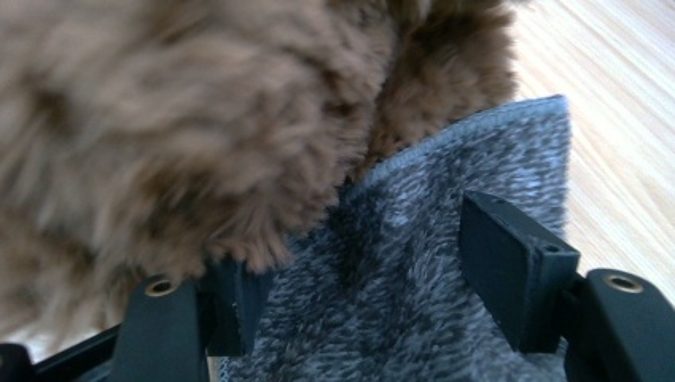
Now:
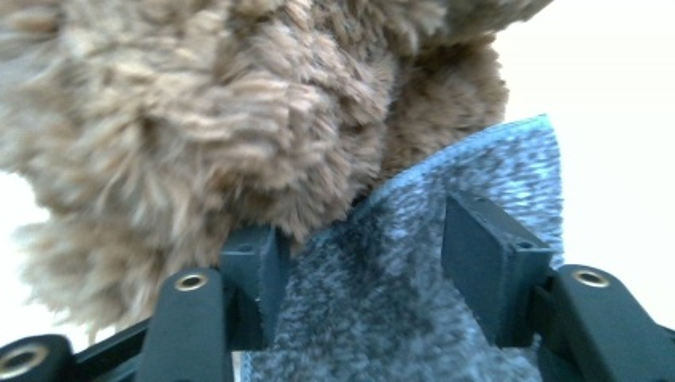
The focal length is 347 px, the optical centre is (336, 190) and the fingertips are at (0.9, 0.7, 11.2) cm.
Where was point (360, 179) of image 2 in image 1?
[351, 159]
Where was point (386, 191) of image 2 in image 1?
[384, 172]
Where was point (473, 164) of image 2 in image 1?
[482, 147]
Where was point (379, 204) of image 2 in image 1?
[377, 186]
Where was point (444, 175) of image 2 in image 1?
[449, 157]
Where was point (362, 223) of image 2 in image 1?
[355, 205]
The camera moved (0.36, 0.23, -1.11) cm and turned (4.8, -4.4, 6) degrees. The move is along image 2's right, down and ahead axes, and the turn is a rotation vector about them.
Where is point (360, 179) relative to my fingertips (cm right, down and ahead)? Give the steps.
In image 1: (351, 159)
Lens distortion: small
Corrected for the turn = (351, 159) rotated by (-4.8, 4.4, -6) degrees = (376, 185)
Parallax in x = 376 − 360 = 16 px
Pixels from centre = 376 − 336 = 40 px
Depth = (focal length × move right − pixels from centre × move ahead) ÷ parallax = (347 × 0.36 − 40 × (-1.11)) ÷ 16 = (124.92 − (-44.4)) ÷ 16 = 169.32 ÷ 16 = 10.6 cm
Right of the camera = (x − centre x) × depth ÷ focal length = (360 − 336) × 10.6 ÷ 347 = 0.7 cm
Down from the camera = (y − centre y) × depth ÷ focal length = (179 − 190) × 10.6 ÷ 347 = -0.3 cm
Offset = (right, down, depth) − fingertips = (0.7, -0.3, 10.6) − (0.9, 0.7, 11.2) = (-0.2, -1.0, -0.6) cm
Between the fingers? maybe
